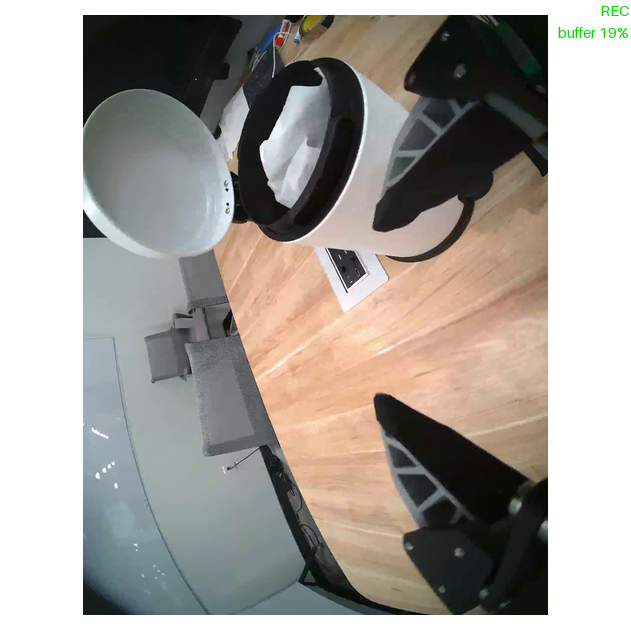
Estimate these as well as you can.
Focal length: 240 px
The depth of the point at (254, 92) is 642mm.
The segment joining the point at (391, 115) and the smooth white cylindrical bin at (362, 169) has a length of 53mm.
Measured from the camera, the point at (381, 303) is 420mm away.
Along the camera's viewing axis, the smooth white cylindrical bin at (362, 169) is 162mm out.
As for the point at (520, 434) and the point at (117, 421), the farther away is the point at (117, 421).
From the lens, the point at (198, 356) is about 865mm away.
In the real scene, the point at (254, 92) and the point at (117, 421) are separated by 2468mm, point to point.
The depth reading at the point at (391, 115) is 160mm.
